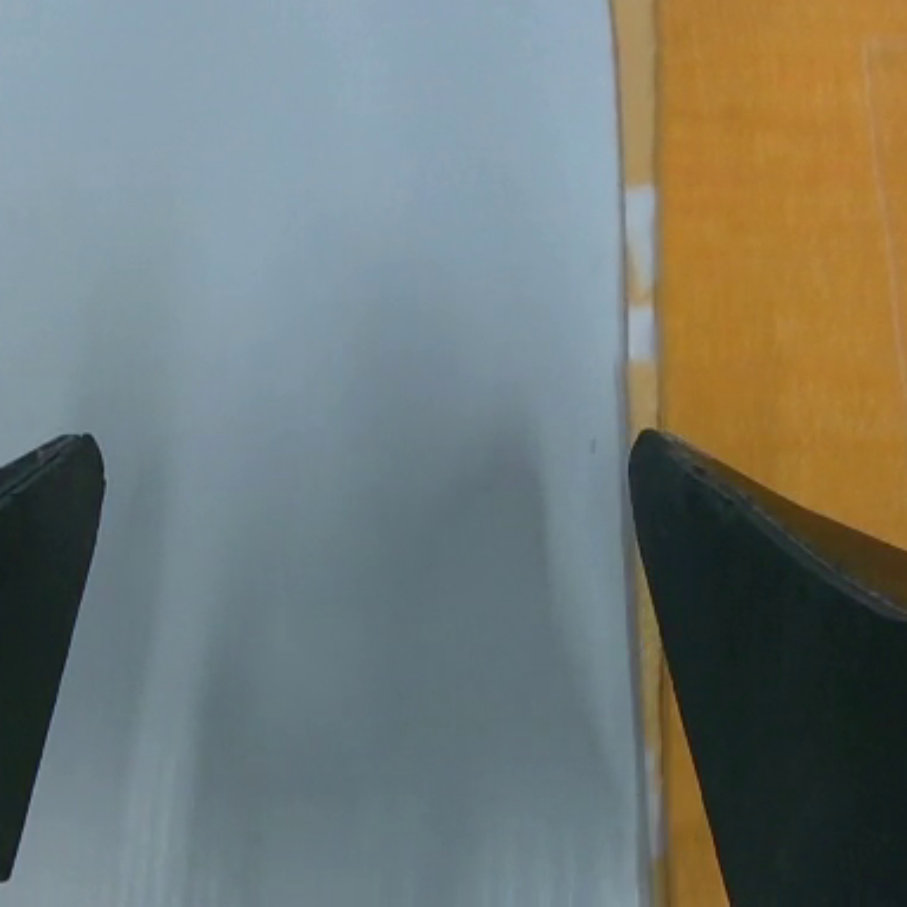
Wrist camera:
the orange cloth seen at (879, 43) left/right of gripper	right
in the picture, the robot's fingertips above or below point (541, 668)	above
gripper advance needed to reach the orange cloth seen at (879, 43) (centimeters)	10.6
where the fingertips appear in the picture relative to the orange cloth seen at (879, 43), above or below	below
